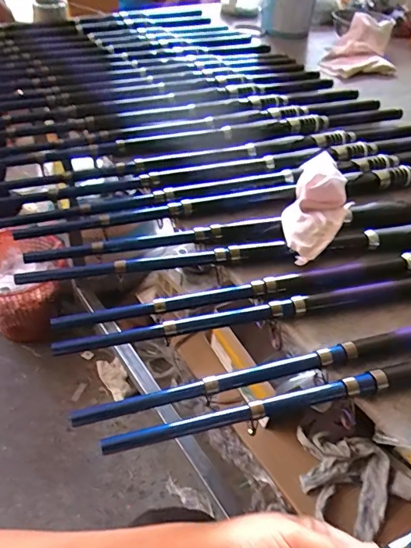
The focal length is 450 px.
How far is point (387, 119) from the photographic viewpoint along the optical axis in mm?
797

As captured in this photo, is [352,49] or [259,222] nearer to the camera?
[259,222]

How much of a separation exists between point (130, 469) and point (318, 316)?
832 millimetres

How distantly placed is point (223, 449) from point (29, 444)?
19.73 inches

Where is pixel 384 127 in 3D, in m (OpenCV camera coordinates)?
(0.301, -0.247, 0.772)

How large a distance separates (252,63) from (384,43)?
14.64 inches

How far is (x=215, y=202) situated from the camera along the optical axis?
0.567 m

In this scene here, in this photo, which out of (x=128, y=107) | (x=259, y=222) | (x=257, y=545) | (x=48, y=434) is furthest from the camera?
(x=48, y=434)

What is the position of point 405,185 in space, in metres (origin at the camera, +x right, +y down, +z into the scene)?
(0.280, -0.124, 0.641)

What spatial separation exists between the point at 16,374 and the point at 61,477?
339mm

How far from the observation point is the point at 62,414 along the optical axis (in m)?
1.198

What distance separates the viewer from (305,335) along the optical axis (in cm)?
44.4

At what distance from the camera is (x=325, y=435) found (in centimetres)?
104.2

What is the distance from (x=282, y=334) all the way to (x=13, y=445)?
95.0cm

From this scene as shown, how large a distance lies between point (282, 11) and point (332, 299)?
0.941 meters

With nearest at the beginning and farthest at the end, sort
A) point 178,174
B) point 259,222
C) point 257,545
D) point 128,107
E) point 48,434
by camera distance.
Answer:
1. point 257,545
2. point 259,222
3. point 178,174
4. point 128,107
5. point 48,434

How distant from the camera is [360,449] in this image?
1016 mm

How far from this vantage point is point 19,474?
1071mm

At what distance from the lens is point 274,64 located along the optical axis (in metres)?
0.946

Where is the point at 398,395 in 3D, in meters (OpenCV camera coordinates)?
(0.167, 0.106, 0.394)

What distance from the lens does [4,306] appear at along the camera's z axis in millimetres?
1178

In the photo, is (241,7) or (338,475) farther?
(241,7)

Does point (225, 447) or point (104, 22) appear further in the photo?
point (225, 447)
